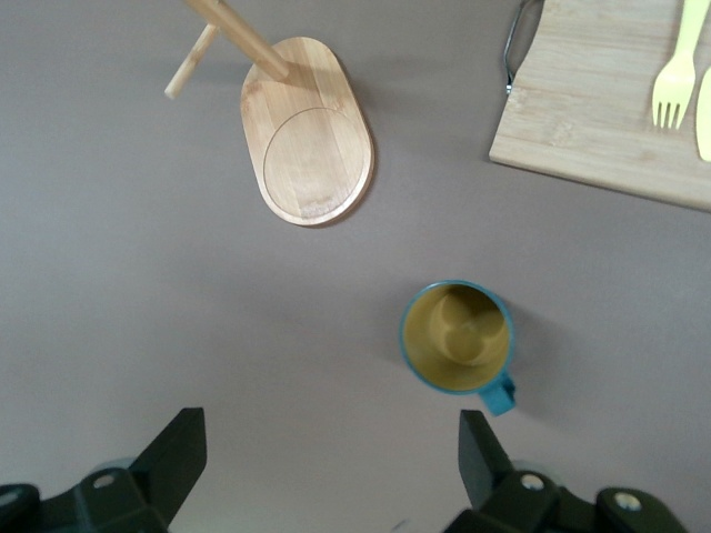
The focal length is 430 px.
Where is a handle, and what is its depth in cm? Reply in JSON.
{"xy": [497, 394], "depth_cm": 31.1}
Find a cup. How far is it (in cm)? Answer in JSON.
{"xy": [456, 324], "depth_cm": 40.4}
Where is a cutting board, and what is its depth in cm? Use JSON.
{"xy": [576, 119], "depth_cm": 36.3}
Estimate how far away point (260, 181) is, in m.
0.483
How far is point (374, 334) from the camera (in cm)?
43.5
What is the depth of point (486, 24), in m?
0.412
